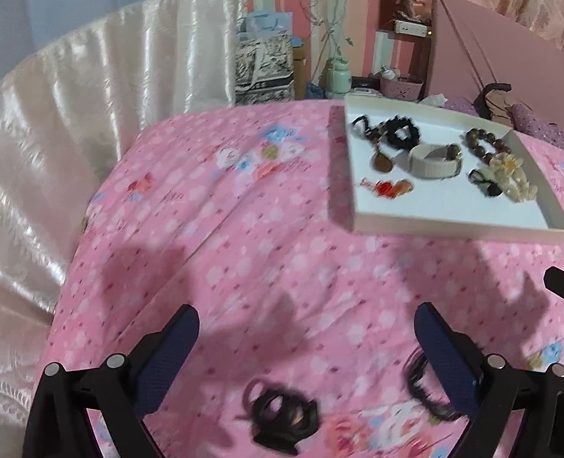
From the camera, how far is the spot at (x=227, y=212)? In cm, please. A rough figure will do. About 27 cm.
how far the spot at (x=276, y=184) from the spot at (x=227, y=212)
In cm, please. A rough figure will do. Looks like 6 cm.
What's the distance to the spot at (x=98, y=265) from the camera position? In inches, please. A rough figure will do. 10 in or so.
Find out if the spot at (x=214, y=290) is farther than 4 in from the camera yes
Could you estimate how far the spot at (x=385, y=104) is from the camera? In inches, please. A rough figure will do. 14 in or so.
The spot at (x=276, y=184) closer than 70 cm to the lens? yes
